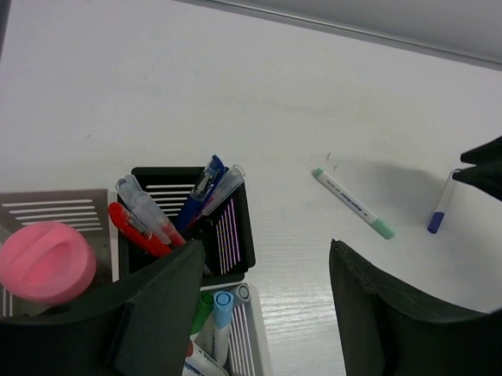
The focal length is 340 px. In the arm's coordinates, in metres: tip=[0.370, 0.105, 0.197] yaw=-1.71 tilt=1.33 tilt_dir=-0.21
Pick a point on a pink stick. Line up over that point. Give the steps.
Pink stick: at (47, 263)
Where the gripper would land: (232, 286)
Error right in the picture ≈ -0.099 m
Error up in the picture ≈ -0.001 m
Picture right, in the arm's axes = (cos(yaw), sin(yaw)) = (cos(-1.71), sin(-1.71)) = (-0.139, -0.990)
Picture up, in the arm's axes = (-sin(yaw), cos(yaw)) = (0.990, -0.139)
Move = error right * picture right + error up * picture up = -0.099 * (-0.139, -0.990) + (-0.001) * (0.990, -0.139) = (0.013, 0.098) m
Goal = tip + move = (0.370, 0.105) + (0.013, 0.098) = (0.383, 0.203) m
Distance to move = sqrt(0.013^2 + 0.098^2) = 0.099 m
Already lined up (within 0.02 m)? 0.099 >= 0.02, so no
